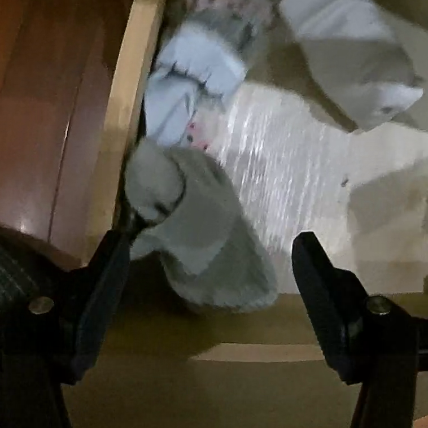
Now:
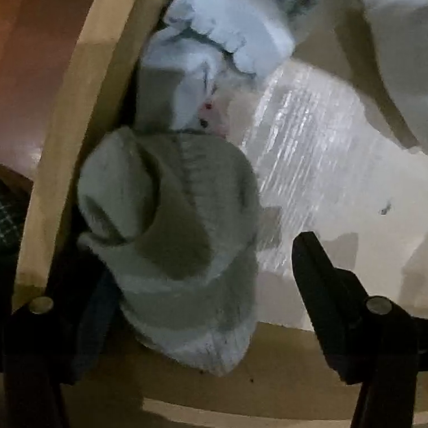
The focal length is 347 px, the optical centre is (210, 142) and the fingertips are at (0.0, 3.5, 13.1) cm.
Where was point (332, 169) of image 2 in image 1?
[294, 157]
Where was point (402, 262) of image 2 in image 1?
[371, 226]
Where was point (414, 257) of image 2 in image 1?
[380, 219]
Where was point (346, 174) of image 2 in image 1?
[306, 160]
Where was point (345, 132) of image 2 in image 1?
[298, 128]
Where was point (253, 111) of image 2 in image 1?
[226, 124]
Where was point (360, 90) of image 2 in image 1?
[303, 95]
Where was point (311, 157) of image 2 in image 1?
[276, 151]
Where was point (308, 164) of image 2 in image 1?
[274, 157]
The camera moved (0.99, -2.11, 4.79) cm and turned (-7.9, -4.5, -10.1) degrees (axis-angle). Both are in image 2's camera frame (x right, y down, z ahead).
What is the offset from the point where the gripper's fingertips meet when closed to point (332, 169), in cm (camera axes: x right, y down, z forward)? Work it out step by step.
Match in image 1: (294, 157)
Lens distortion: small
With the camera's turn undone = (294, 157) rotated by (7.9, 4.5, 10.1) degrees = (324, 126)
Shift in y = 126 - 169 = -43 px
Pixels from centre = 126 - 142 = -16 px
Depth = (focal length * move down - pixels from centre * move ahead) / shift = (347 * (-2.11) - (-16) * 4.79) / (-43) = (-732.17 - (-76.64)) / (-43) = -655.53 / (-43) = 15.2 cm
Right of the camera: about 5.6 cm
Down from the camera: about 1.2 cm
From the fingertips = (right, down, depth) - fingertips = (5.6, 1.2, 15.2) - (0.0, 3.5, 13.1) = (5.6, -2.3, 2.1) cm
Is that point where the fingertips would close? no
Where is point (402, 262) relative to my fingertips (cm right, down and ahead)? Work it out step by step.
Match in image 1: (371, 226)
Lens distortion: too large to triangulate
Estimated depth: about 16.4 cm
Right of the camera: about 10.7 cm
Down from the camera: about 6.7 cm
From the fingertips = (right, down, depth) - fingertips = (10.7, 6.7, 16.4) - (0.0, 3.5, 13.1) = (10.7, 3.2, 3.3) cm
Is that point where the fingertips would close? no
